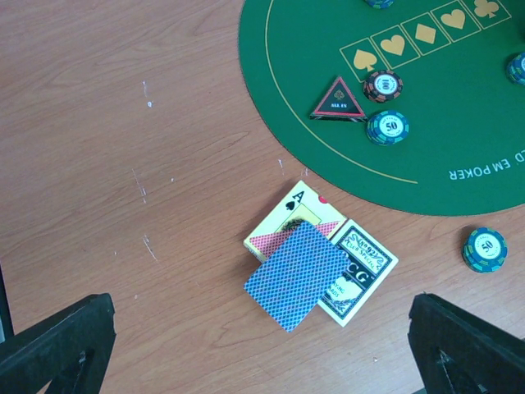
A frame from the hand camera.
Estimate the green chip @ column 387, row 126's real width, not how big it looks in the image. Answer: approximately 1.8 in
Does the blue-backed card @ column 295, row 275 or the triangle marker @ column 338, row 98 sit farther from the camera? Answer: the triangle marker
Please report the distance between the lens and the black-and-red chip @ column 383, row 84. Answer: approximately 15.0 in
